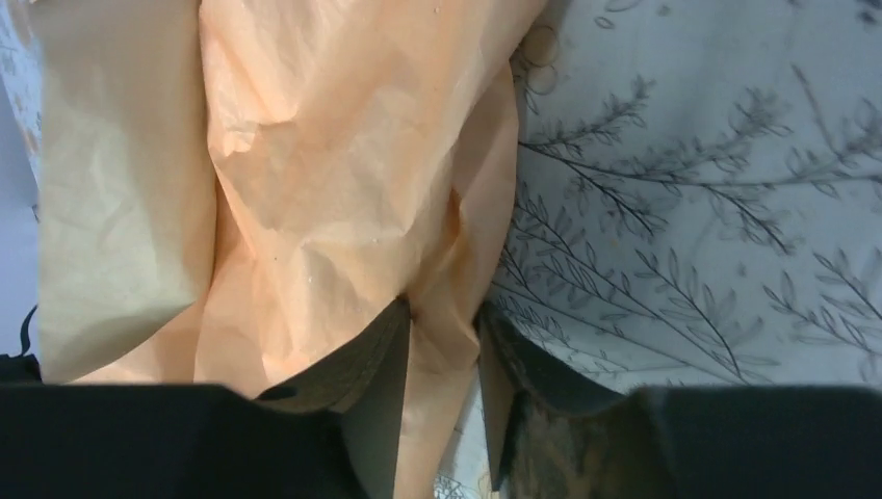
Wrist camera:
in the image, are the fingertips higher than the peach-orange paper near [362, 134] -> No
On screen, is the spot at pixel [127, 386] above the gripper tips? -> No
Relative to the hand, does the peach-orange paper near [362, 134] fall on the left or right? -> Left
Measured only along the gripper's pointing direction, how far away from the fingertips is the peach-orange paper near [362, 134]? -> About 2.7cm
